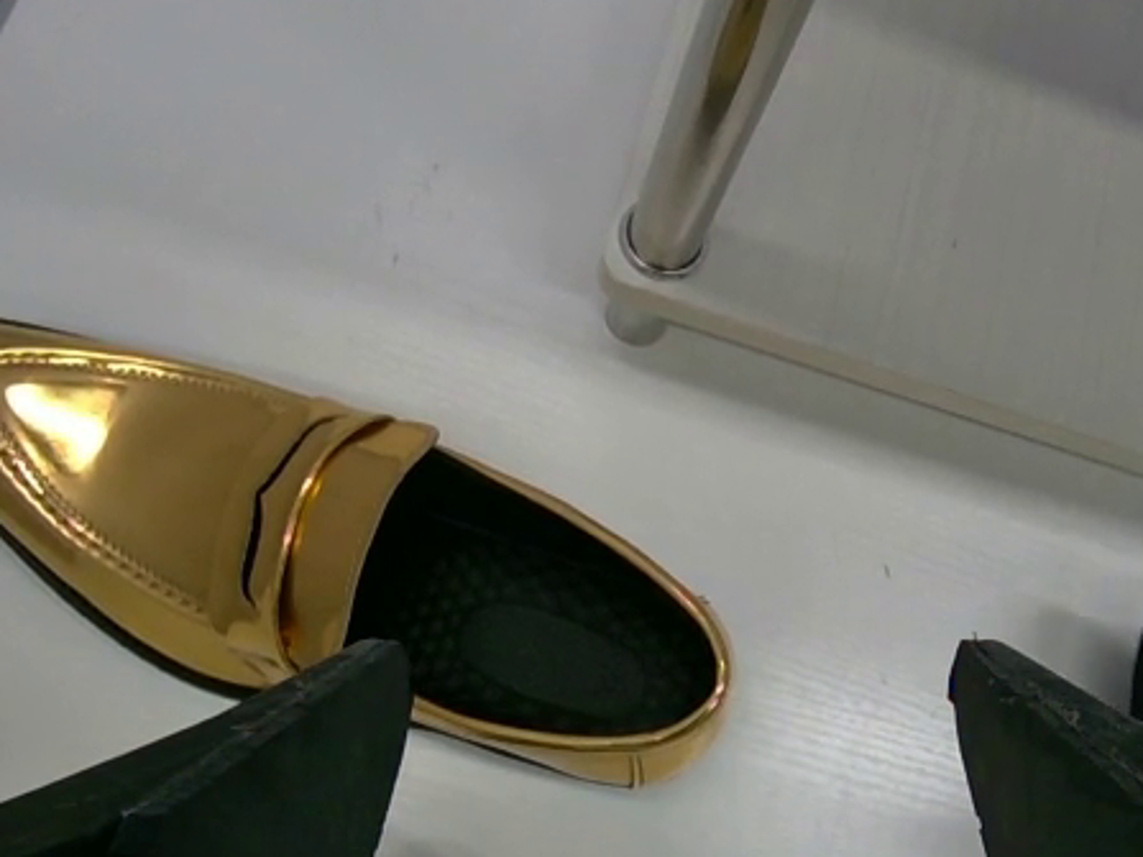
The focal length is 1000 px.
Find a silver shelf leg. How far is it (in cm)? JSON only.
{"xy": [678, 188], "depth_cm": 29.6}
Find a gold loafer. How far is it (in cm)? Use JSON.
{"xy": [246, 528], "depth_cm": 29.5}
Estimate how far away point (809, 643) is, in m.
0.394
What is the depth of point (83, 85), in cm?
37.4
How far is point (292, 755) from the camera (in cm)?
10.9
